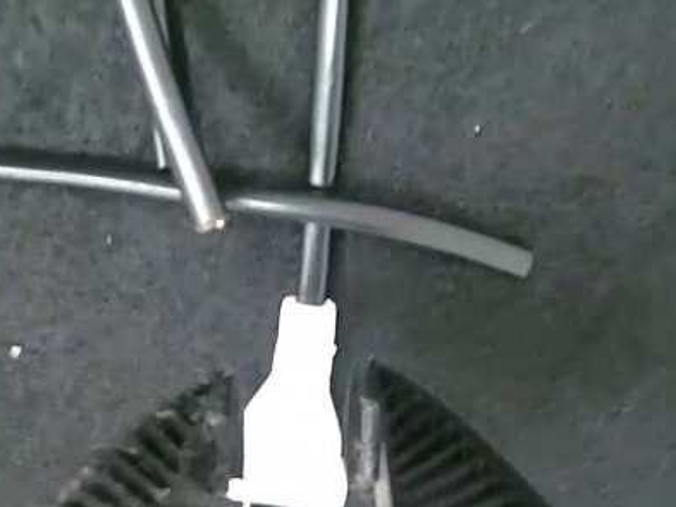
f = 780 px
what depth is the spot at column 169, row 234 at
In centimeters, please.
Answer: Approx. 13.3 centimeters.
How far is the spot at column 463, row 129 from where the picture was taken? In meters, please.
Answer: Approx. 0.127 meters.
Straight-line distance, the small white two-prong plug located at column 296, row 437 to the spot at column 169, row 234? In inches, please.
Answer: Approx. 1.8 inches.
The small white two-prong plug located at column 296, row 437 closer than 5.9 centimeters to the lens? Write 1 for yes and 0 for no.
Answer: 0
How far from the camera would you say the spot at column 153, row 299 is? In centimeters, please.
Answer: Approx. 13.8 centimeters.
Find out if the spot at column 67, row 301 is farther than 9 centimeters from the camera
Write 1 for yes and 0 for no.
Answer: 1
